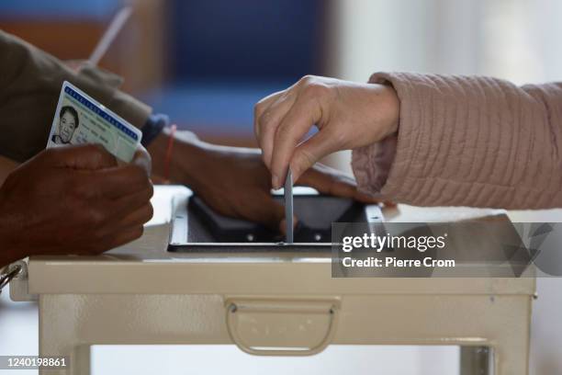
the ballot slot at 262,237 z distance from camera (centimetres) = 145
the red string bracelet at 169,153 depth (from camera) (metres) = 1.49
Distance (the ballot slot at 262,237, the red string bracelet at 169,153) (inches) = 6
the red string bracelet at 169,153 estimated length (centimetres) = 6
